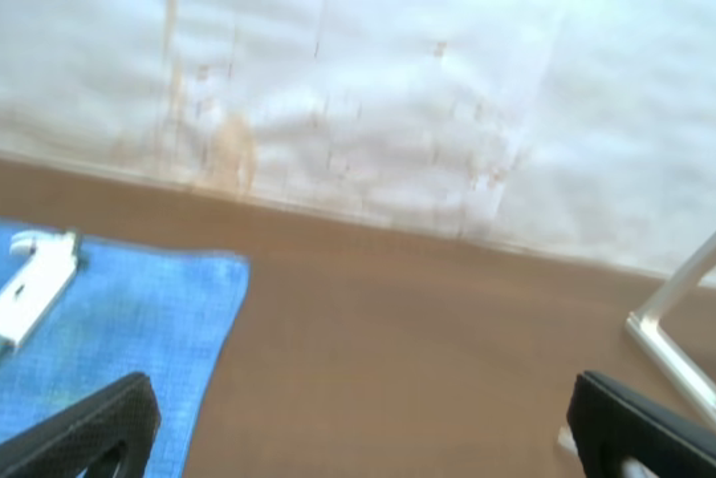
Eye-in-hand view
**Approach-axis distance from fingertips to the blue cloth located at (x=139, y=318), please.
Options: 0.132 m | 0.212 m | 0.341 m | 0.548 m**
0.212 m

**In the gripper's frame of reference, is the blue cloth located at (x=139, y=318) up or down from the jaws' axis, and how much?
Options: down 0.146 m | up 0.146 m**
down 0.146 m

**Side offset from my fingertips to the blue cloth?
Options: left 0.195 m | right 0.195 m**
left 0.195 m

